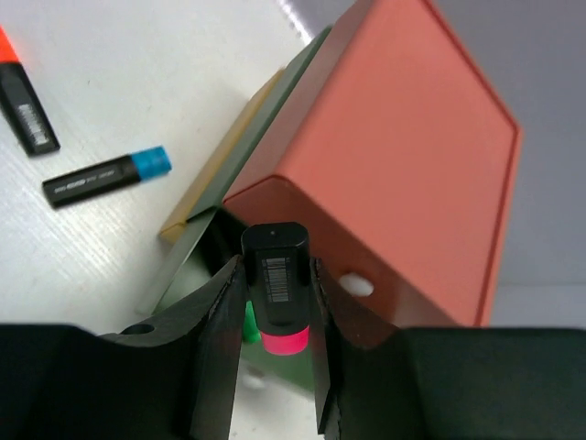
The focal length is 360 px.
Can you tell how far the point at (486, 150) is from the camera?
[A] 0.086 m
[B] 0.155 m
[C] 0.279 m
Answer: C
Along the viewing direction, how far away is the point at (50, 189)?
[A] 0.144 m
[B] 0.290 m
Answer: B
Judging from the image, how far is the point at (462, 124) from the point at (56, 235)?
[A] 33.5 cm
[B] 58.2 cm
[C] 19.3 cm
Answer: A
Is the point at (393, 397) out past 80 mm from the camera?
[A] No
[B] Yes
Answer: A
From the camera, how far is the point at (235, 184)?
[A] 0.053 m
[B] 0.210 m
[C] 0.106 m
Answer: B
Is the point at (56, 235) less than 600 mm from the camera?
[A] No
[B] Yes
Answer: B
